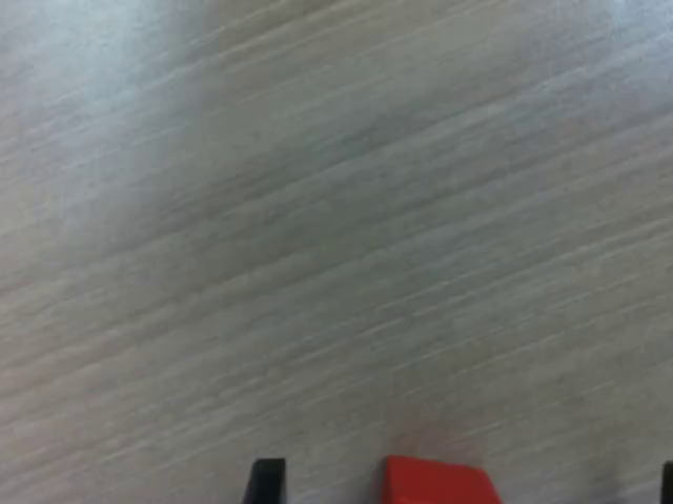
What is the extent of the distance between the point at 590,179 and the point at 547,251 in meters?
0.02

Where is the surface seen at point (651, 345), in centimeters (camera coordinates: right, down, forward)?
(7.9, 2.3, 16.2)

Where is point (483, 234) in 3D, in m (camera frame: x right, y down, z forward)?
(0.037, -0.005, 0.162)

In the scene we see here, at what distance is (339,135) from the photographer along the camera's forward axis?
0.531ft

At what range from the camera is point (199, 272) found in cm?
16.6

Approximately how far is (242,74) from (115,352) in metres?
0.08

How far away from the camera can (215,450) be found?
0.17 m

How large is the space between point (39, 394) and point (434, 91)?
0.13 meters

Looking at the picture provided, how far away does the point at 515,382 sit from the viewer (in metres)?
0.16

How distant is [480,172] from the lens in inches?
6.34

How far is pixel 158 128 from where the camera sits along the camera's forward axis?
163 mm

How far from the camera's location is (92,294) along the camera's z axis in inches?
6.58

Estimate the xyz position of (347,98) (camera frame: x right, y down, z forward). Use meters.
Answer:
(0.003, -0.039, 0.161)

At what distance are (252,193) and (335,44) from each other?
0.04m

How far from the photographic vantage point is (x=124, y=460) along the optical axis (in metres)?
0.17

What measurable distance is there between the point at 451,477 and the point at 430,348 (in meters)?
0.03

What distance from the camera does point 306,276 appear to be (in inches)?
6.48
